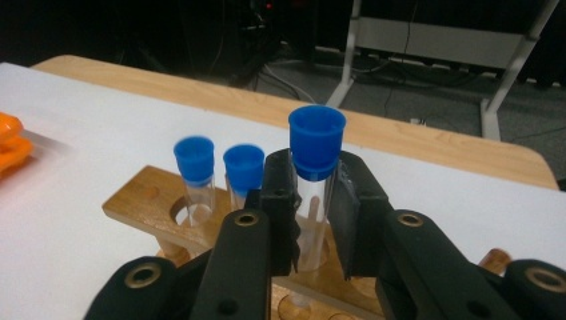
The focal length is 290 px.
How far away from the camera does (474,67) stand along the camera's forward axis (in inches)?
69.81

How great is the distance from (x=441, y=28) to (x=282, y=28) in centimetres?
101.9

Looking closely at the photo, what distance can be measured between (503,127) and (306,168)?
1749 millimetres

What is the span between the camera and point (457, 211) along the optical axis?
0.253m

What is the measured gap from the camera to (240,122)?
35.4 centimetres

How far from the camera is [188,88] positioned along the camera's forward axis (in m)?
0.460

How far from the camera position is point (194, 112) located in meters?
0.371

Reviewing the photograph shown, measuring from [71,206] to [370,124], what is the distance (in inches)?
13.52

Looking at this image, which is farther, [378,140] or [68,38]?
[68,38]

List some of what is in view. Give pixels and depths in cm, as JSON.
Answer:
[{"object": "wooden rack", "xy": [146, 198], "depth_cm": 15.3}]

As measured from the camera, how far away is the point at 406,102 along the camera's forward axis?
1.593 meters

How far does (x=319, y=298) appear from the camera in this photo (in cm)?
12.1

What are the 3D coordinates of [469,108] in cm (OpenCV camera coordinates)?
(100.8, -28.0, 154.7)

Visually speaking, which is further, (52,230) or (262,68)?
(262,68)

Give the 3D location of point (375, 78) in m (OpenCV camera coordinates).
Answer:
(0.585, -0.515, 1.799)

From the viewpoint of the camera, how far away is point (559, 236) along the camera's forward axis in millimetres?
234
